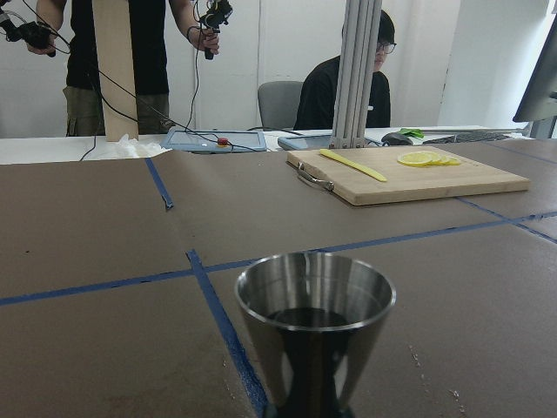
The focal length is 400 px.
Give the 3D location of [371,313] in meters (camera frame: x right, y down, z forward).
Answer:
(0.044, 0.048, 0.191)

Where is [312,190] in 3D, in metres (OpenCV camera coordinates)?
(0.049, -0.031, 0.597)

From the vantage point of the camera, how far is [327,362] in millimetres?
160

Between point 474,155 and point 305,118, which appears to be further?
point 305,118

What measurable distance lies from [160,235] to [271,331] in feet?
0.973

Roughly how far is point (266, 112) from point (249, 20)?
84.1 centimetres

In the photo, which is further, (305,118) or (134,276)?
(305,118)

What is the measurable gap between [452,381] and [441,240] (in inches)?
8.84

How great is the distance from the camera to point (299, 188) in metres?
0.598

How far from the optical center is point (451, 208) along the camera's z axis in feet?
1.816

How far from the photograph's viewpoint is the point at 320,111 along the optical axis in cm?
175.3

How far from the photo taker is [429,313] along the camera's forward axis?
32.5 cm

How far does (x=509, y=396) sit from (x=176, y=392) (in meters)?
0.203

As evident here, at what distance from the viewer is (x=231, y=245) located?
419 millimetres

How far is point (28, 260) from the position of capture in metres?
0.368

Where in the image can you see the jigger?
[315, 326]

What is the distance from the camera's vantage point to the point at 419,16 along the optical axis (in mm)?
2596

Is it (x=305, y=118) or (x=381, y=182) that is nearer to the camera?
(x=381, y=182)
